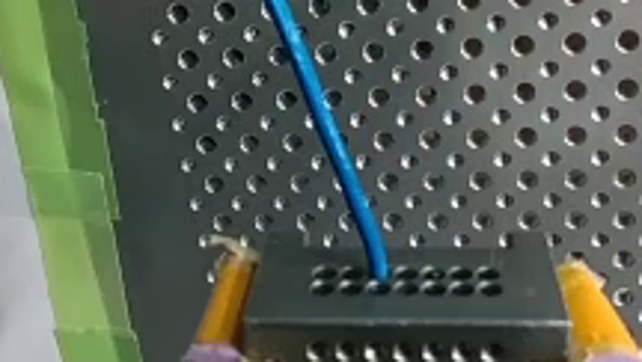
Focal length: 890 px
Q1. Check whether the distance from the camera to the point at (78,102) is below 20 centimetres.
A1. no

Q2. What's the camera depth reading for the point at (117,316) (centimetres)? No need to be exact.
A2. 46 centimetres

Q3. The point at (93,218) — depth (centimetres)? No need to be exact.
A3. 43 centimetres

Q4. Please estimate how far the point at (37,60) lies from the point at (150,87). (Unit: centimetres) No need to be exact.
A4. 5 centimetres

